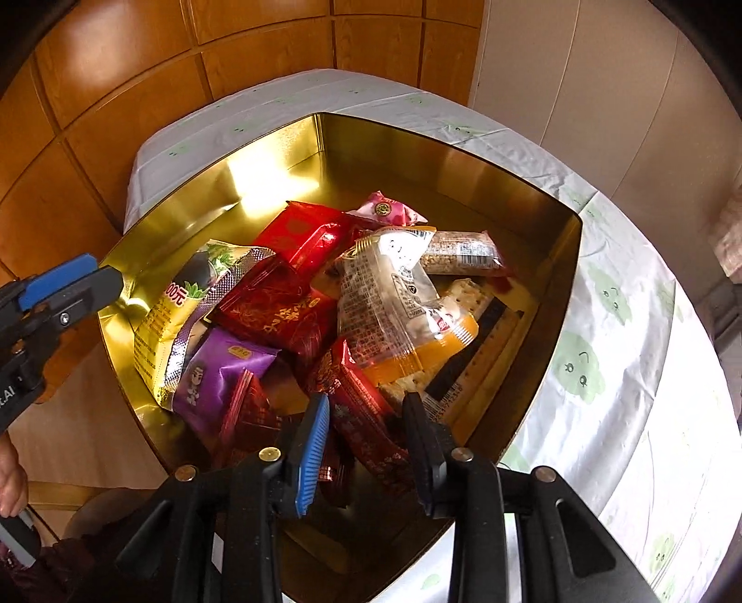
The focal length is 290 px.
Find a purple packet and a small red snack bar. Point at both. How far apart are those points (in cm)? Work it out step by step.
Purple packet: at (209, 377), depth ≈ 12.6 cm
Small red snack bar: at (361, 415), depth ≈ 11.6 cm
Gap across the image ≈ 7.7 cm
Depth gap = 12.6 - 11.6 = 1.0 cm
Straight-line distance = √(gap across the image² + depth gap²) = √(7.7² + 1.0²) = 7.8 cm
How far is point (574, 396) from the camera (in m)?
0.147
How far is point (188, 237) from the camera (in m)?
0.215
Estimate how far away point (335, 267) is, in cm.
15.7
